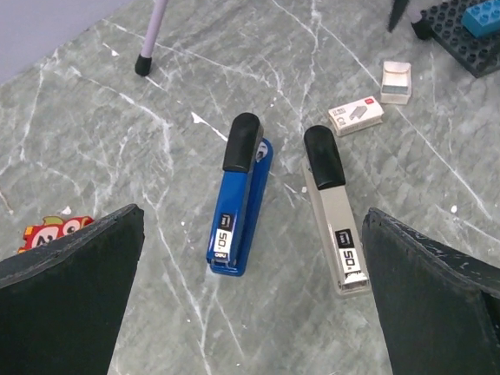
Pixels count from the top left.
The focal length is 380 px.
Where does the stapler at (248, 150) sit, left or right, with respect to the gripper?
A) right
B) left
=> B)
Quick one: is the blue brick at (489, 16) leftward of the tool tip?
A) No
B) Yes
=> A)
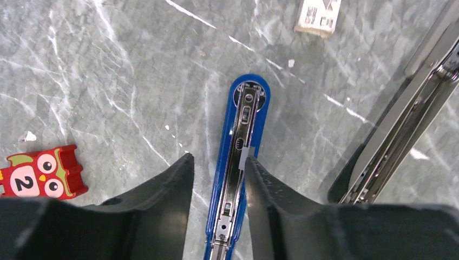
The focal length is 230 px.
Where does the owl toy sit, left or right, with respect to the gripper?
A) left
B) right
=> A)
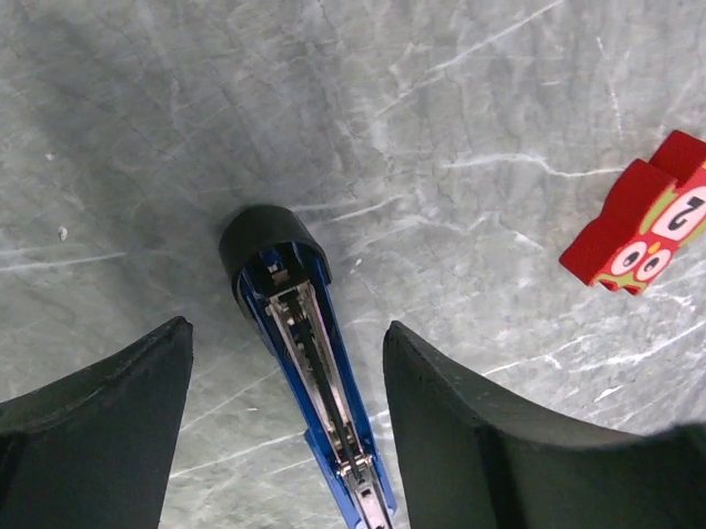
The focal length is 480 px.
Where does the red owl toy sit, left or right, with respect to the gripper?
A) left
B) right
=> B)
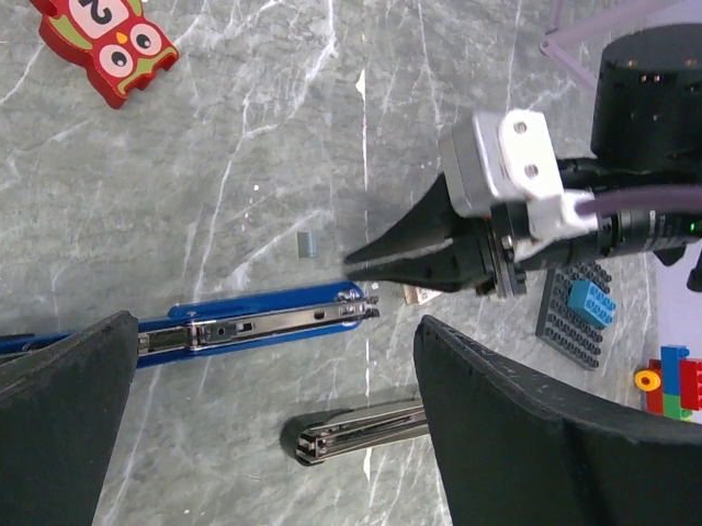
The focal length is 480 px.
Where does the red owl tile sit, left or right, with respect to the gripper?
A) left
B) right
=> A)
